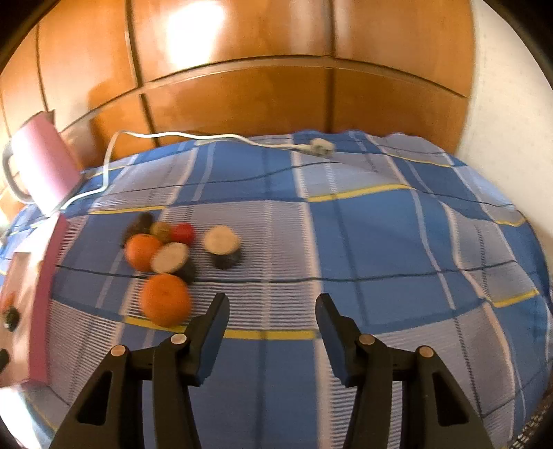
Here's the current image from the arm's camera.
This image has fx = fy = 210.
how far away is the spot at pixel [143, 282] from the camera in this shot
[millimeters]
176 mm.

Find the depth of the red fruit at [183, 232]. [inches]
Looks like 7.6 in.

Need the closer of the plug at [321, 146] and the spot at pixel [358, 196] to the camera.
The spot at pixel [358, 196] is closest.

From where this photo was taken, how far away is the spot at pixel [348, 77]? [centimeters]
Estimated at 30.0 cm.

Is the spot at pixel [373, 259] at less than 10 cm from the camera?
no

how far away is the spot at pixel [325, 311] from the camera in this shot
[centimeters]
9.7 cm.

